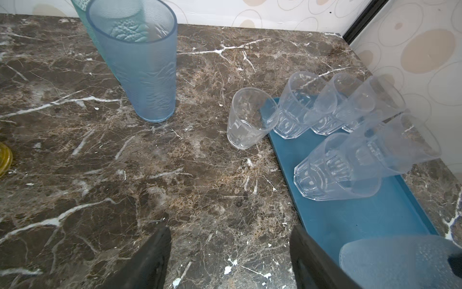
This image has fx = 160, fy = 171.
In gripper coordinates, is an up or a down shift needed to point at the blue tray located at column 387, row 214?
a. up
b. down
b
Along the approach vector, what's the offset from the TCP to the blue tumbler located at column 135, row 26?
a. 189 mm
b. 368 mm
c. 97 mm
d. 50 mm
a
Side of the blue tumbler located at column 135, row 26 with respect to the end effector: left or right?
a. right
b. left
b
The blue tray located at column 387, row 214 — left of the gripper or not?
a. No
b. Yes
a
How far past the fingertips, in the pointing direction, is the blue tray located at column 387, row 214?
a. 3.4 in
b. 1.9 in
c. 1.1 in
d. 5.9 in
d
